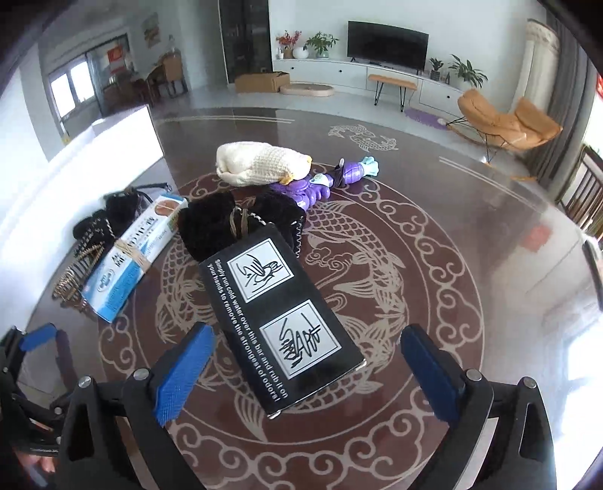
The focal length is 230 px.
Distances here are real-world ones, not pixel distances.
* **Distance (the point at (441, 182), the point at (243, 201)):** 24.7 cm
* **depth at the point at (441, 124):** 150.9 cm
* **the point at (441, 182)-the point at (315, 132) closer to camera:** The point at (441, 182)
* **estimated depth of the point at (243, 201):** 23.1 cm
* **camera proximity the point at (188, 313) vs the point at (331, 220):** The point at (188, 313)
* **distance from the point at (441, 124) to the point at (424, 210):** 201.1 cm
* **viewer distance to the point at (424, 210):** 22.1 cm
* **the point at (315, 132) to the point at (331, 220) dist:** 20.4 cm
